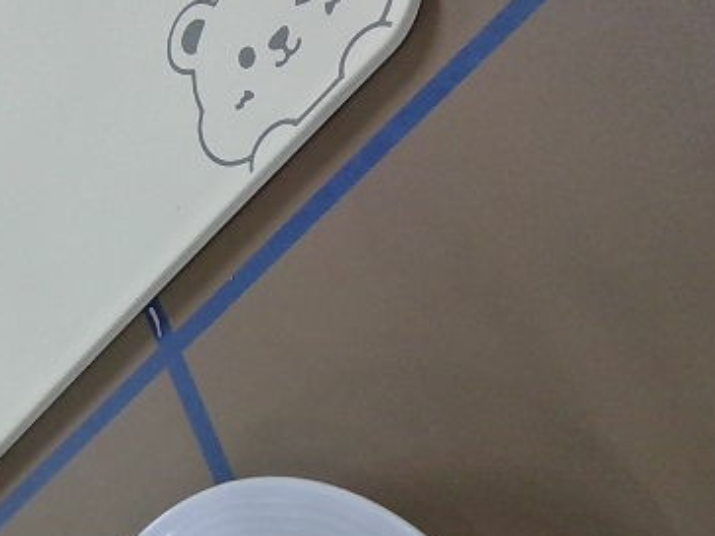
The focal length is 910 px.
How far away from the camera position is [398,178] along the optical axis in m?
0.336

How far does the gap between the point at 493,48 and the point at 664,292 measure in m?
0.107

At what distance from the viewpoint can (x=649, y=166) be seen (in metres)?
0.282

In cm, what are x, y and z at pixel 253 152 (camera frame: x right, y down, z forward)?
(-4.4, -4.8, 37.9)

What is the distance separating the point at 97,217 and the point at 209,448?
0.130m

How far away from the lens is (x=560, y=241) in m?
0.296

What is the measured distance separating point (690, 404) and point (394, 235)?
11.9cm

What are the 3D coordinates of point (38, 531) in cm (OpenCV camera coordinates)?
(-14.5, 11.9, 42.6)

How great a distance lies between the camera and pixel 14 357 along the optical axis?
1.489 feet

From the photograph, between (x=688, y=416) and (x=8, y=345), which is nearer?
(x=688, y=416)

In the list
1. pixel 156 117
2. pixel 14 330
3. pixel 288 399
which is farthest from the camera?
pixel 14 330

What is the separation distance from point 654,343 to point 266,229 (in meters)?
0.164

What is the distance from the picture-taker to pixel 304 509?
298mm

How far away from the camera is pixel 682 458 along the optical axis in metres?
0.266

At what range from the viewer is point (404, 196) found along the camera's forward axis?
0.334 m

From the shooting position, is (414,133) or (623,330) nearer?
(623,330)

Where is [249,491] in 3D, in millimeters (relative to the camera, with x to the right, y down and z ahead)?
(-36, 74, 310)

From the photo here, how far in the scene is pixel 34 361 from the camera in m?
0.444

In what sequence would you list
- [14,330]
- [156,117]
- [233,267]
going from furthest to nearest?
[14,330] → [156,117] → [233,267]

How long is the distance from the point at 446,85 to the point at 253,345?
128 millimetres

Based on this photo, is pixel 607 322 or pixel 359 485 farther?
pixel 359 485

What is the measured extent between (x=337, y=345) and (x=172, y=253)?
0.318 ft

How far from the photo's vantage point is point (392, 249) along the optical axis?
0.334 meters
